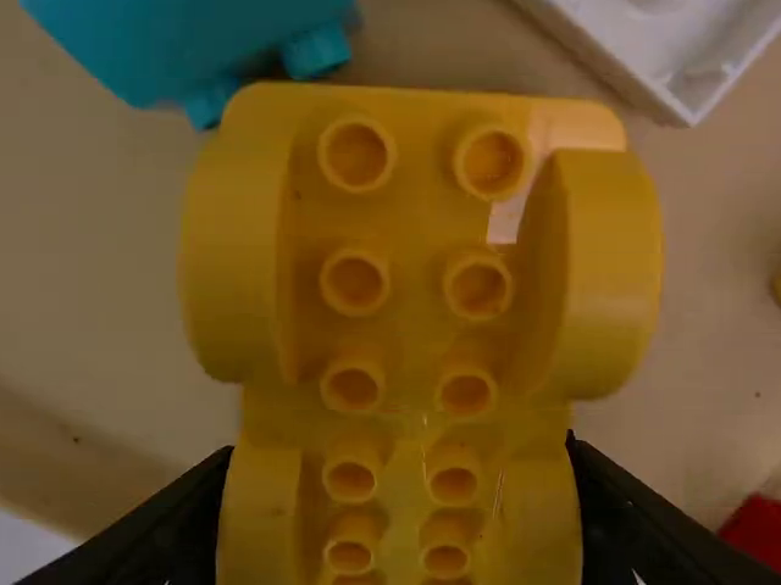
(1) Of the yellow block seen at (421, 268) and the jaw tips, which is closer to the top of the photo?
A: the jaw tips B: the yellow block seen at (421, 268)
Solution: B: the yellow block seen at (421, 268)
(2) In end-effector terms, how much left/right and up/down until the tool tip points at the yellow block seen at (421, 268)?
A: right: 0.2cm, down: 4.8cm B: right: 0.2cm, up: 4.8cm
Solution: B: right: 0.2cm, up: 4.8cm
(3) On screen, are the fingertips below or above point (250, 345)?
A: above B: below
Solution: B: below
